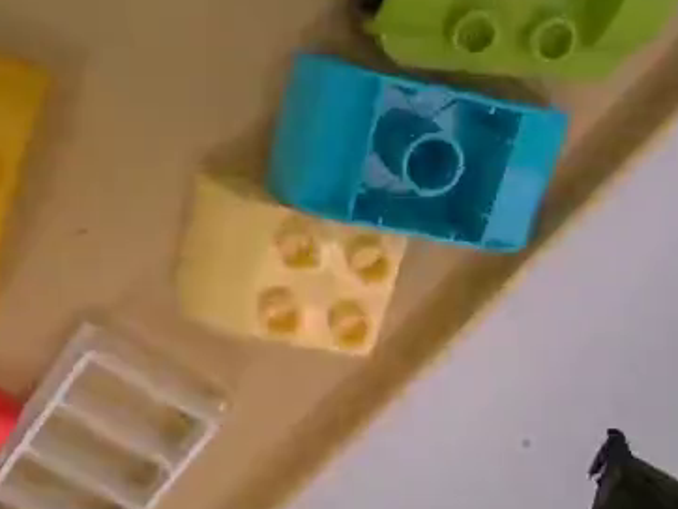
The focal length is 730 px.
The sideways and vertical offset from the gripper's axis to the blue block @ 414,150 is 3.8 cm right and 2.0 cm up.
Horizontally, the pale yellow block @ 298,268 is offset from the gripper to the right.
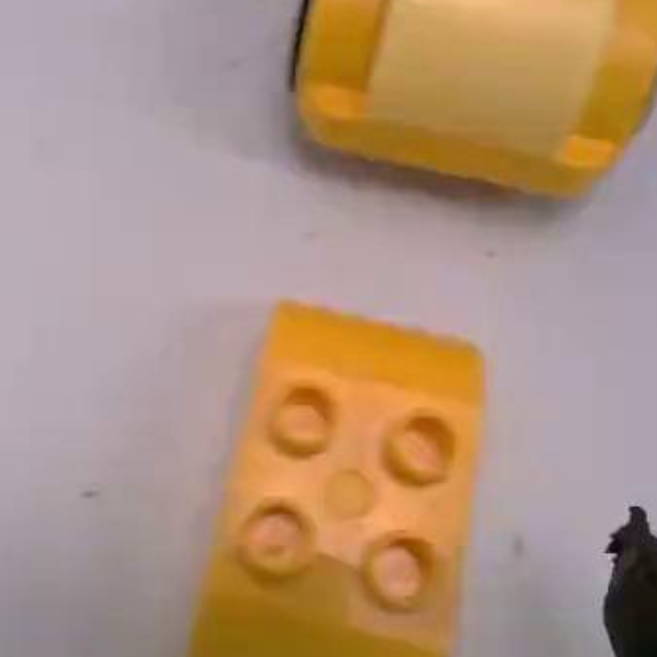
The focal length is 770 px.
The sideways and vertical offset from the gripper's axis to the curved yellow plastic block is 1.4 cm right and 0.2 cm up.
